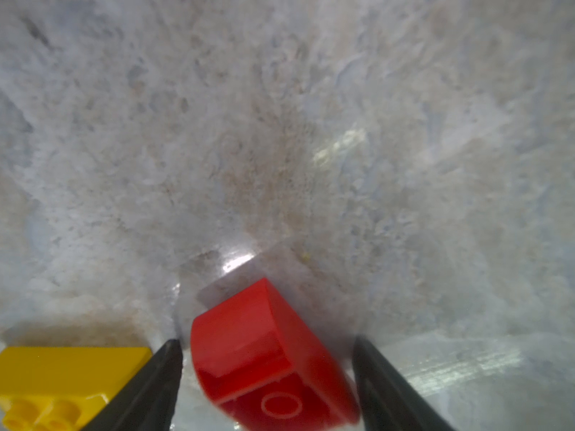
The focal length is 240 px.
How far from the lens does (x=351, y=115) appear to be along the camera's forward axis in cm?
6.1

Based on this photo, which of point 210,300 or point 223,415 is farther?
point 223,415

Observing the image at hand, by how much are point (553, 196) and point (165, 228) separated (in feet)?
0.367

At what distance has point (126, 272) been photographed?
0.079 m

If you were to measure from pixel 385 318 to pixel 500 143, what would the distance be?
61 millimetres

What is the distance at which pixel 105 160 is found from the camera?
63 millimetres

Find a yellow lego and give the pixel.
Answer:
(62, 374)

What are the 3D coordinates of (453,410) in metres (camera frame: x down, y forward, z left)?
(0.084, 0.118, -0.076)

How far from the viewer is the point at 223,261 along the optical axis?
7.9 centimetres

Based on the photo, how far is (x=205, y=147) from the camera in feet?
0.207

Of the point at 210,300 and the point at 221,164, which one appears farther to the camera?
the point at 210,300

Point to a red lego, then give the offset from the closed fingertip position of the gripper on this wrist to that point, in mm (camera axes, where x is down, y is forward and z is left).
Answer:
(268, 355), offset (-13, -25, -3)

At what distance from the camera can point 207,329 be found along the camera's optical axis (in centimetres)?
7.8

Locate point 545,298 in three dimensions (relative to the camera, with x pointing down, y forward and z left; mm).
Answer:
(26, 89, -86)

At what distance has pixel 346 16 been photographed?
53 mm

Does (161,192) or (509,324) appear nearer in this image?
(161,192)

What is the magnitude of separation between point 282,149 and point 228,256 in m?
0.037

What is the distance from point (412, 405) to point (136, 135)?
9.6cm

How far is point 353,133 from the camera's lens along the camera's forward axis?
0.063m
